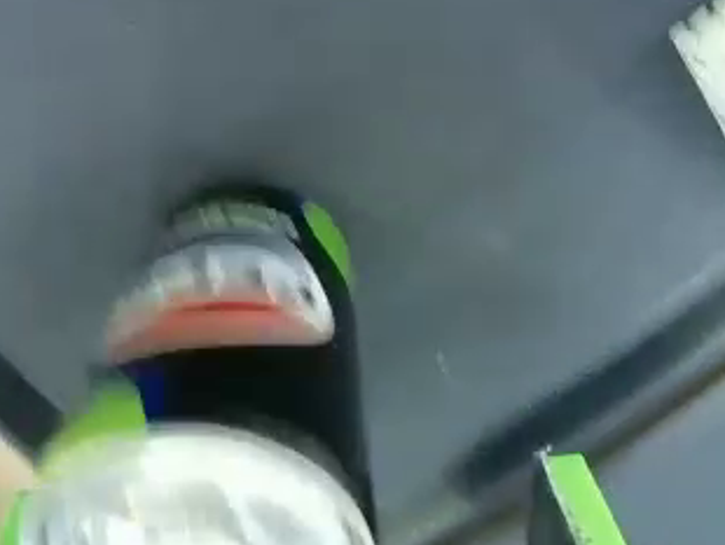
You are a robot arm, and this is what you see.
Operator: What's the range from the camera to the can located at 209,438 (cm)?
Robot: 10.1 cm.
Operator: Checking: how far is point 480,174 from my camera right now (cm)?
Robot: 21.2 cm.
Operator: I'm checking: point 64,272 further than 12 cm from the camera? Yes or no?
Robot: Yes.
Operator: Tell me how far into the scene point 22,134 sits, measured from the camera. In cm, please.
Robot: 19.8 cm.
